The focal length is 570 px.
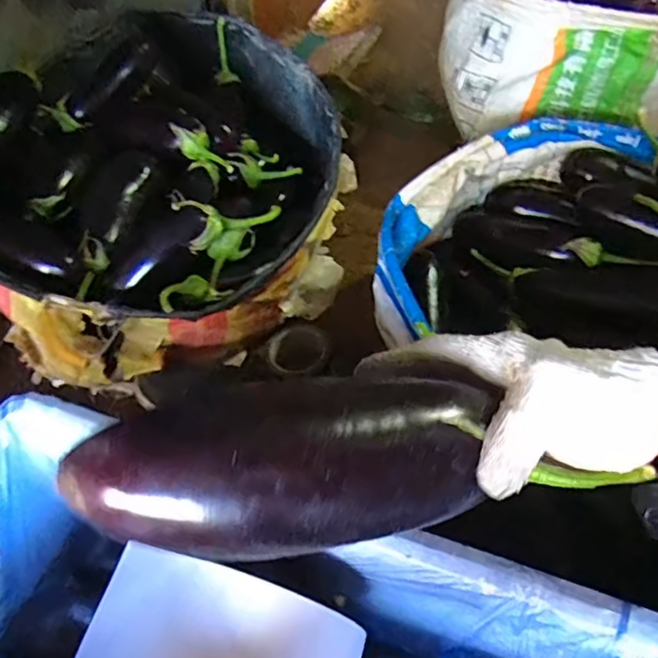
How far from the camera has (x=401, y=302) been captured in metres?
0.65

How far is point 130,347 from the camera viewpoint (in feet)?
2.38

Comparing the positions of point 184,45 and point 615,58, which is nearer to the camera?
point 615,58

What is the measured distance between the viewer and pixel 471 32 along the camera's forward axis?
3.242 feet

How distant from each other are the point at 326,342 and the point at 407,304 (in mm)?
219

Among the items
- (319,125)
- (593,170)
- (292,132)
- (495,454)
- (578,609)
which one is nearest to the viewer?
(495,454)

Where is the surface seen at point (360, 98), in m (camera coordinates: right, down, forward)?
(0.070, -0.517, 1.288)

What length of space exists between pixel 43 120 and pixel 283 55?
387mm

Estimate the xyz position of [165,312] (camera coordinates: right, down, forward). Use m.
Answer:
(-0.188, -0.019, 0.660)

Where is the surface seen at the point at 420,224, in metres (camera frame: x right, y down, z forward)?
(0.121, -0.137, 0.751)

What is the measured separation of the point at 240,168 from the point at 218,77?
253 millimetres

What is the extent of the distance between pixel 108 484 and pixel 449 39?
3.516ft

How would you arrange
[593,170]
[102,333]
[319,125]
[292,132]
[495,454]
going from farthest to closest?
[292,132] → [319,125] → [593,170] → [102,333] → [495,454]

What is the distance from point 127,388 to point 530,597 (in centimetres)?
61.3

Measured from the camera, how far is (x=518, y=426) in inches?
10.69

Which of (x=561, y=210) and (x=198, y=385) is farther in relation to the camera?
(x=561, y=210)

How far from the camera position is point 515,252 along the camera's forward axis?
0.82 meters

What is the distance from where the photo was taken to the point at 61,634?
46.7 centimetres

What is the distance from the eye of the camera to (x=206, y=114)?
35.25 inches

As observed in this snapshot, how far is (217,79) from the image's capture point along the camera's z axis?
1.03 meters

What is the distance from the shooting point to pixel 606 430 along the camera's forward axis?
300 mm

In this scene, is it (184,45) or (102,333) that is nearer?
(102,333)

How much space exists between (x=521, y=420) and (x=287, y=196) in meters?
0.74
